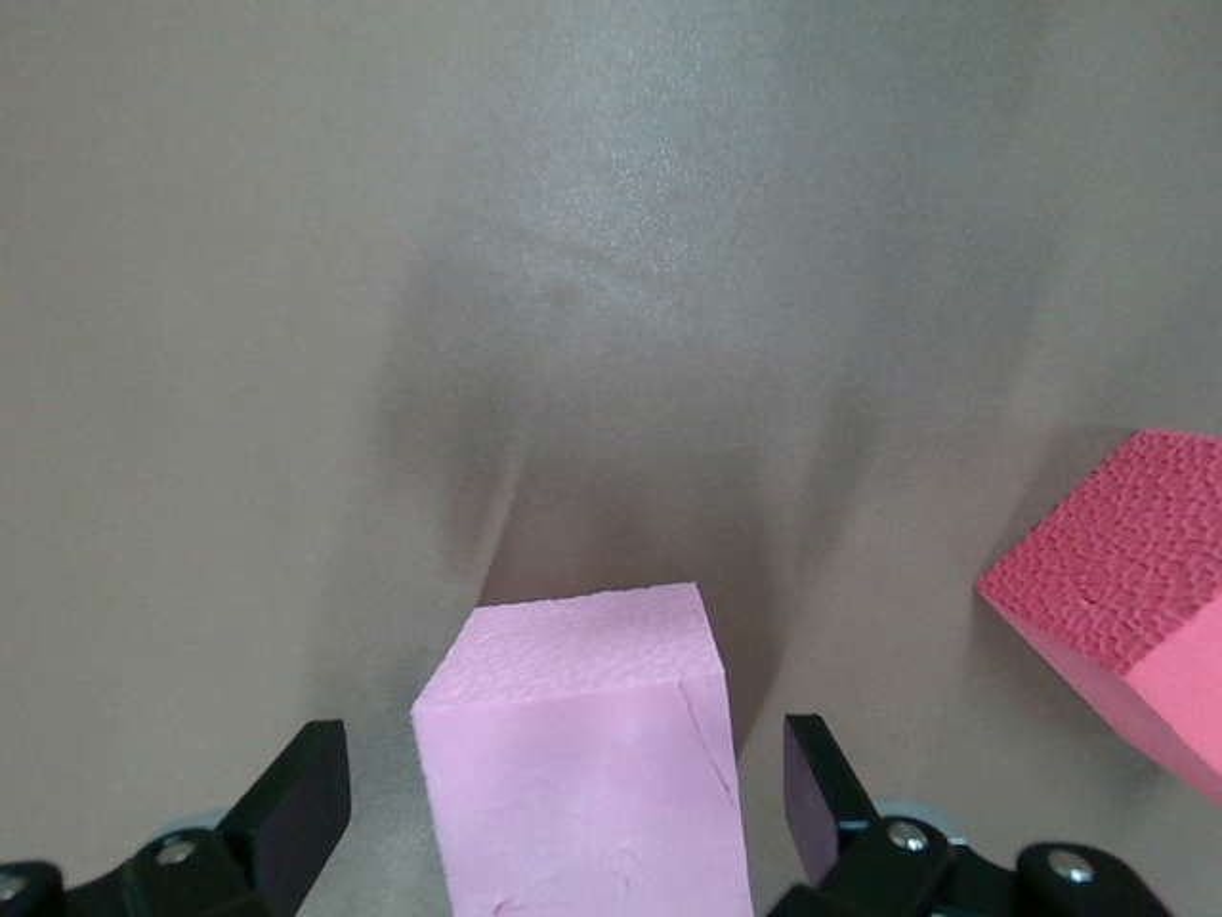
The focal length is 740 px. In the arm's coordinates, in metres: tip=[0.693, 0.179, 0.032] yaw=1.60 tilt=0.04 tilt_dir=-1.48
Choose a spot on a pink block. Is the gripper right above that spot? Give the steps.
Pink block: at (577, 755)
Spot straight below the gripper: (566, 730)
Offset right in the picture: about 0.004 m
Offset up in the picture: about 0.006 m, ignoring height (the point only appears below the landing spot because of the viewpoint)
Picture right, in the arm's axes = (cos(yaw), sin(yaw)) = (cos(1.60), sin(1.60)) = (-0.029, 1.000)
Picture up, in the arm's axes = (-sin(yaw), cos(yaw)) = (-1.000, -0.029)
Move = offset right * picture right + offset up * picture up = 0.004 * (-0.029, 1.000) + 0.006 * (-1.000, -0.029) = (-0.006, 0.004) m
Target = tip + move = (0.693, 0.179) + (-0.006, 0.004) = (0.687, 0.183) m
Length of the move = sqrt((-0.006)^2 + 0.004^2) = 0.007 m
Lined up (within 0.02 m)? 0.007 < 0.02, so yes
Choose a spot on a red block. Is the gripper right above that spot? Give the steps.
Red block: at (1127, 595)
Spot straight below the gripper: (566, 730)
Offset right in the picture: about 0.120 m
Offset up in the picture: about 0.030 m
Picture right, in the arm's axes = (cos(yaw), sin(yaw)) = (cos(1.60), sin(1.60)) = (-0.029, 1.000)
Picture up, in the arm's axes = (-sin(yaw), cos(yaw)) = (-1.000, -0.029)
Move = offset right * picture right + offset up * picture up = 0.120 * (-0.029, 1.000) + 0.030 * (-1.000, -0.029) = (-0.033, 0.119) m
Target = tip + move = (0.693, 0.179) + (-0.033, 0.119) = (0.660, 0.298) m
Length of the move = sqrt((-0.033)^2 + 0.119^2) = 0.123 m
Lined up (within 0.02 m)? 0.123 >= 0.02, so no
